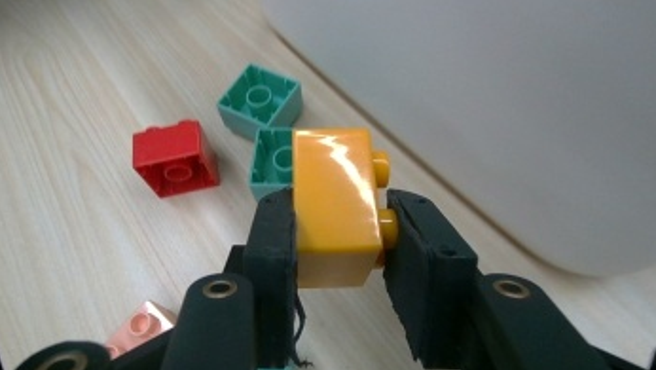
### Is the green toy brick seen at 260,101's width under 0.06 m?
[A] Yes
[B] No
[A]

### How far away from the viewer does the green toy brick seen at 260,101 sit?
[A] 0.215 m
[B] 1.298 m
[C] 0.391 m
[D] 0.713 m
[A]

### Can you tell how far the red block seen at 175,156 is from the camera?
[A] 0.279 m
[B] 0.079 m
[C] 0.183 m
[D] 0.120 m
[C]

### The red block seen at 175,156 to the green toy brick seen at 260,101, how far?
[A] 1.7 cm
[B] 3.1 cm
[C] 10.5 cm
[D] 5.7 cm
[D]

